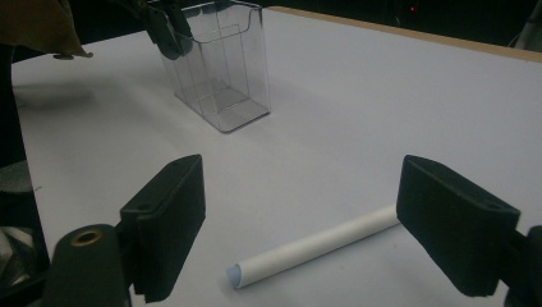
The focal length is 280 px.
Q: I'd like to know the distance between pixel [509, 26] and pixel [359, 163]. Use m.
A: ~1.804 meters
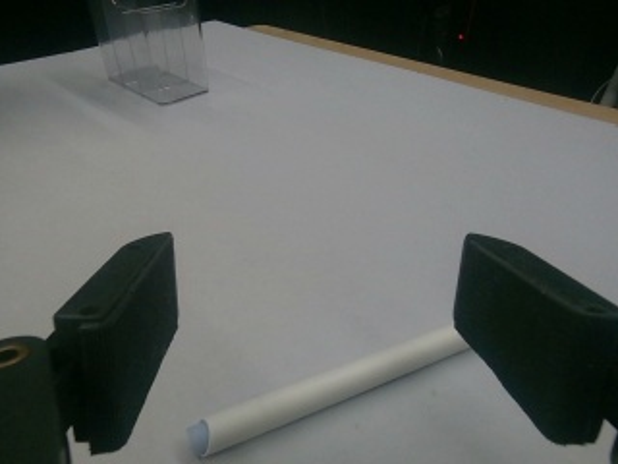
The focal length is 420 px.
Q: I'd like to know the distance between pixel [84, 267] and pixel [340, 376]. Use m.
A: ~0.152 meters
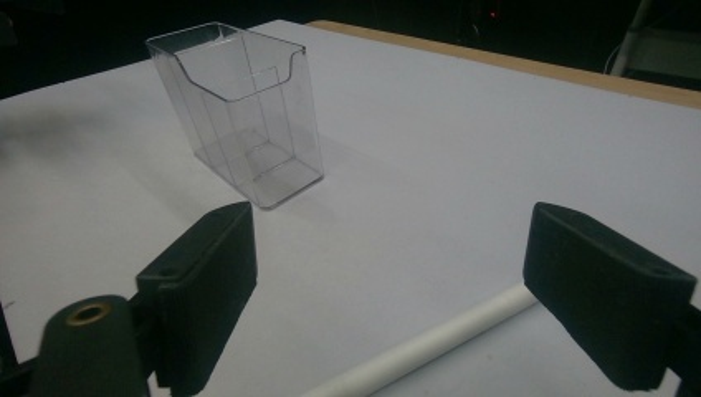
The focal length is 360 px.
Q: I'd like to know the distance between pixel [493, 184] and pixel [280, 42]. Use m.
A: ~0.184 meters
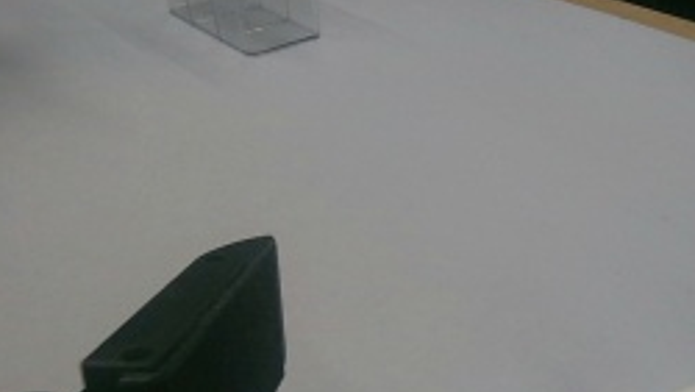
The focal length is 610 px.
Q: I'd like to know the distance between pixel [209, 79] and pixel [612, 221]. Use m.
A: ~0.262 meters
